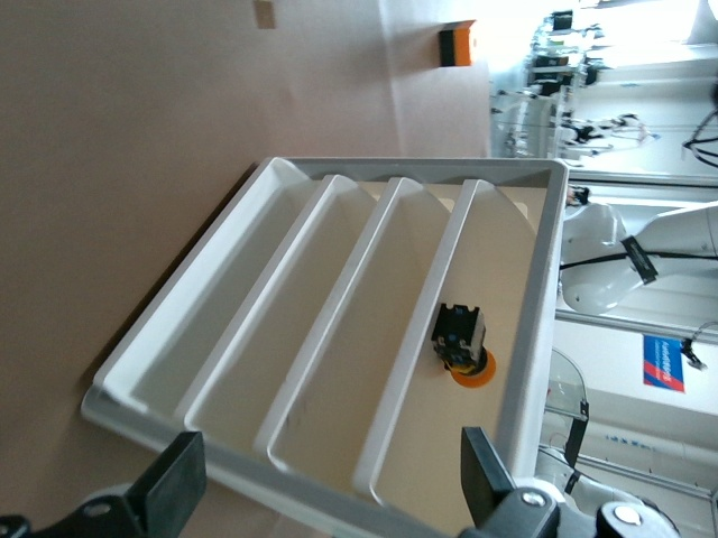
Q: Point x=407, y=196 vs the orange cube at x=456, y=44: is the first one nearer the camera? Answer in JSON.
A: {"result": true}
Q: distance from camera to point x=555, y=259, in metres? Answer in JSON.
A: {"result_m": 0.284}
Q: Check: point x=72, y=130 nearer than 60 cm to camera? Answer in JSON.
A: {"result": true}
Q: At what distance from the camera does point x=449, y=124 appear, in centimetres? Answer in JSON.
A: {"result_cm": 103.3}
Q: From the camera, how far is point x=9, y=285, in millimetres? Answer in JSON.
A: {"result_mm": 257}
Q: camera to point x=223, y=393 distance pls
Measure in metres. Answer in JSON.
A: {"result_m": 0.297}
